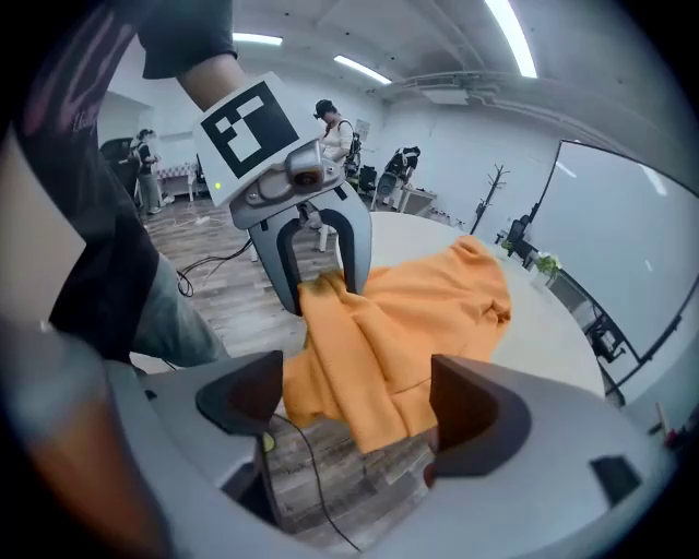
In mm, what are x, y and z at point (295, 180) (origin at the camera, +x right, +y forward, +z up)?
(-50, 120, 80)

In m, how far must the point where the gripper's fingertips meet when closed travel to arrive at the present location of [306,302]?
0.062

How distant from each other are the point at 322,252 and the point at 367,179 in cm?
370.1

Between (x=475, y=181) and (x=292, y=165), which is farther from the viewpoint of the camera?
(x=475, y=181)

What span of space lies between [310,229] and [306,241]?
0.354 metres

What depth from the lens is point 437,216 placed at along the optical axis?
9.866 feet

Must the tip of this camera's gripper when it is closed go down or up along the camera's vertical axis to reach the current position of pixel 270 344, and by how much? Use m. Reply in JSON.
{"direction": "down", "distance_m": 0.347}

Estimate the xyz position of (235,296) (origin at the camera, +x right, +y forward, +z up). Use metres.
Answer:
(-0.883, 1.039, -0.145)

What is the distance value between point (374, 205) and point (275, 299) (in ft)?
10.533

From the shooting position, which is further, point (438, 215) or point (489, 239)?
point (438, 215)

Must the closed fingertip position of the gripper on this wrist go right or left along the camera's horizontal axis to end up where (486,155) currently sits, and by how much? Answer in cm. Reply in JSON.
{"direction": "right", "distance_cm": 239.2}

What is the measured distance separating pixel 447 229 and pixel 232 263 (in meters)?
1.667

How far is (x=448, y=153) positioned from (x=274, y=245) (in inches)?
163.15

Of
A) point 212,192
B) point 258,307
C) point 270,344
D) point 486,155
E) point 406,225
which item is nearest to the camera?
point 212,192

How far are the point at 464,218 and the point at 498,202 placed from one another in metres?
0.715

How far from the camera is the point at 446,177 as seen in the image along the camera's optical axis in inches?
113.98

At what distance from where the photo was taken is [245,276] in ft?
3.946

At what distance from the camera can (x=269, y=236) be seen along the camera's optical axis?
0.450ft

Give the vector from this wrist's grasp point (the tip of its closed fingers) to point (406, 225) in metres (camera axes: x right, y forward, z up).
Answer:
(0.196, 0.472, 0.244)

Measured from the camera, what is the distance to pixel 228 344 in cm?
77.7

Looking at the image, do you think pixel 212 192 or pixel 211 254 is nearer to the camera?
pixel 212 192

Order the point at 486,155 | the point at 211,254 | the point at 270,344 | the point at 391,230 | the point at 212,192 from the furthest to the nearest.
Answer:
the point at 486,155 → the point at 211,254 → the point at 270,344 → the point at 391,230 → the point at 212,192

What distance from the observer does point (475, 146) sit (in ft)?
7.189

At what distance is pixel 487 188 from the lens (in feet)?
7.416

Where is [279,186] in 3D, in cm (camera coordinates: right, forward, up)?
(-6.6, 12.3, 7.8)

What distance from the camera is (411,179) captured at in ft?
11.934

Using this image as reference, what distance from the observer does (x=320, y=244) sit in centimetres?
175.3
